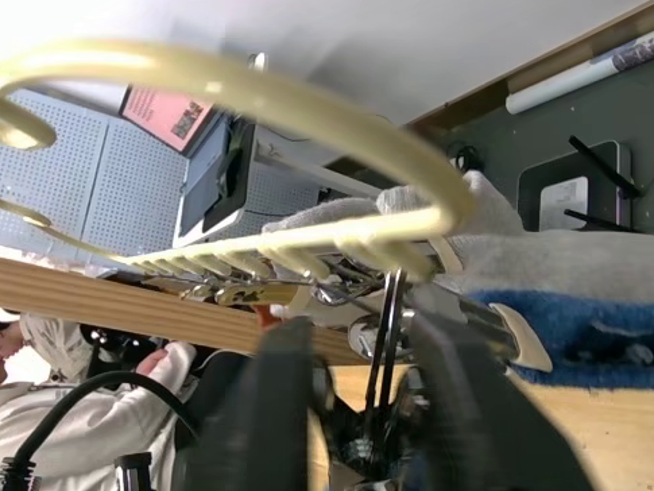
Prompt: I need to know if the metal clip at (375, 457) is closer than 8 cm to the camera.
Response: Nope

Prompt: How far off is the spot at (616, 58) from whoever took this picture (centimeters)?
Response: 135.4 cm

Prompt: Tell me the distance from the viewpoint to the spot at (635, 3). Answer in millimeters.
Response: 1216 mm

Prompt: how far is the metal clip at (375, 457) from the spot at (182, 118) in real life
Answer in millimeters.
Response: 1470 mm

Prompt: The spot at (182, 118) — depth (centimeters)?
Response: 145.5 cm

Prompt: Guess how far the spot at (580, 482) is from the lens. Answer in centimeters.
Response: 6.6 cm

